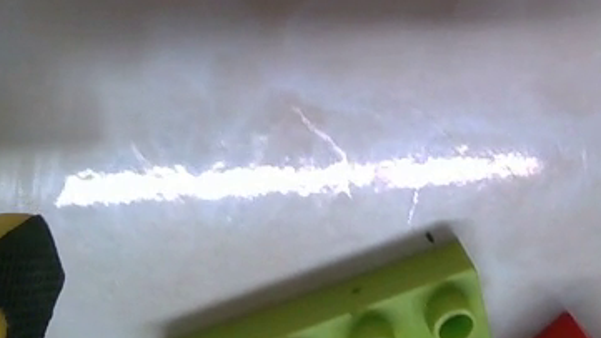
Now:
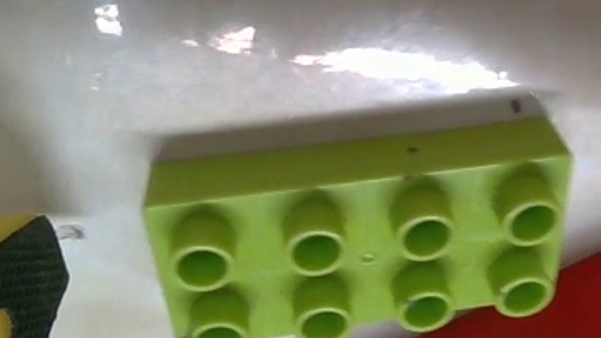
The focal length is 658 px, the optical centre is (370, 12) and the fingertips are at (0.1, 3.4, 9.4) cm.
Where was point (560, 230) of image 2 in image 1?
[482, 329]
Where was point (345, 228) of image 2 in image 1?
out of view
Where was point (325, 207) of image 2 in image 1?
out of view
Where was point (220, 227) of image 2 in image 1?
out of view
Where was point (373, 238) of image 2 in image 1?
out of view
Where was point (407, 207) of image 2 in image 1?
[358, 337]
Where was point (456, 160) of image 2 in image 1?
[390, 291]
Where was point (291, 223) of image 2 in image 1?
out of view
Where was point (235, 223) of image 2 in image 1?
out of view
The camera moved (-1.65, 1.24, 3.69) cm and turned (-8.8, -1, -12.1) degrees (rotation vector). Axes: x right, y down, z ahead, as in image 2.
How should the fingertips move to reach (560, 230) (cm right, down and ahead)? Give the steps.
In image 1: (482, 329)
Lens distortion: small
Corrected for the turn = (482, 329) rotated by (8.8, 1, 12.1) degrees = (432, 230)
Shift in x = 432 − 560 = -128 px
Pixels from centre = 432 − 370 = 62 px
Depth = (focal length × move right − pixels from centre × move ahead) ÷ shift = (658 × (-1.65) − 62 × 3.69) ÷ (-128) = (-1085.7 − 228.78) ÷ (-128) = -1314.48 ÷ (-128) = 10.3 cm
Right of the camera = (x − centre x) × depth ÷ focal length = (560 − 370) × 10.3 ÷ 658 = 3.0 cm
Down from the camera = (y − centre y) × depth ÷ focal length = (230 − 12) × 10.3 ÷ 658 = 3.4 cm
From the fingertips = (right, down, depth) − fingertips = (3.0, 3.4, 10.3) − (0.1, 3.4, 9.4) = (2.9, 0.0, 0.9) cm
Would the fingertips close on that exact spot? maybe
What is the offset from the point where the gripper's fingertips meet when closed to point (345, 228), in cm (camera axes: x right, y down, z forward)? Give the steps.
In image 1: out of view, so can't triangulate
Depth ≈ 9.8 cm
Right of the camera = (x − centre x) × depth ÷ focal length = (345 − 370) × 9.8 ÷ 658 = -0.4 cm
Down from the camera = (y − centre y) × depth ÷ focal length = (228 − 12) × 9.8 ÷ 658 = 3.2 cm
From the fingertips = (right, down, depth) − fingertips = (-0.4, 3.2, 9.8) − (0.1, 3.4, 9.4) = (-0.5, -0.2, 0.4) cm
Would the fingertips close on that exact spot? yes
